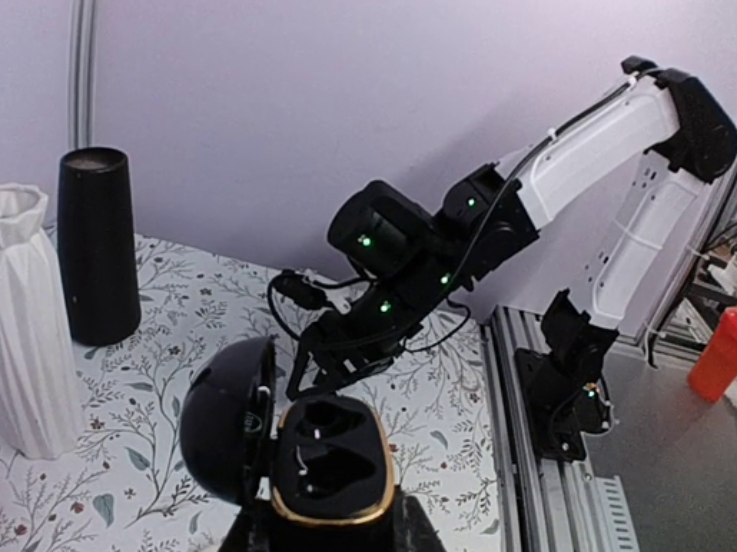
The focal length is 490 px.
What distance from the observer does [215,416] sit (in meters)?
0.082

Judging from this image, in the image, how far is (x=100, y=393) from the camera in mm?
440

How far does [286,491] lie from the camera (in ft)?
0.258

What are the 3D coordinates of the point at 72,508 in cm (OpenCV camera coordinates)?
(-24.6, 19.9, 32.6)

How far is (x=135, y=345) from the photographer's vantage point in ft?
1.683

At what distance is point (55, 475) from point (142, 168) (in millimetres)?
525

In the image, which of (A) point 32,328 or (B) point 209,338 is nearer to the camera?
(A) point 32,328

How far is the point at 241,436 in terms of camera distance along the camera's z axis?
0.264 ft

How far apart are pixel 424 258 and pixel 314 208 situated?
1.127 ft

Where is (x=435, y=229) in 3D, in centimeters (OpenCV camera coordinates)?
(5.8, -4.0, 41.5)

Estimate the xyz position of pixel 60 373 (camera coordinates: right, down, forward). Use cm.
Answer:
(-24.3, 7.9, 32.9)

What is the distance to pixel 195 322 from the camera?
22.71 inches

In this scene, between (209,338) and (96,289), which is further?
(209,338)

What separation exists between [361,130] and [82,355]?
46.8 centimetres

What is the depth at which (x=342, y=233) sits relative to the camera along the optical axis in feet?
1.323

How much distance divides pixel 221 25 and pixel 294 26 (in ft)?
0.351

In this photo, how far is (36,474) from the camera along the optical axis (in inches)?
13.32

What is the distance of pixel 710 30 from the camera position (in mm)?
534

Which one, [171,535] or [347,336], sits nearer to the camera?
[171,535]

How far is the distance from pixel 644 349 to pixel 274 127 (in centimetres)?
71.6

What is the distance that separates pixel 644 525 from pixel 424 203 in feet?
1.721

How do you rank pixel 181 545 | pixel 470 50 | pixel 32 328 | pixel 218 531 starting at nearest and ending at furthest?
pixel 32 328 < pixel 181 545 < pixel 218 531 < pixel 470 50

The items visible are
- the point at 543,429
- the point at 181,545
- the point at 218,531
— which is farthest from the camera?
the point at 543,429
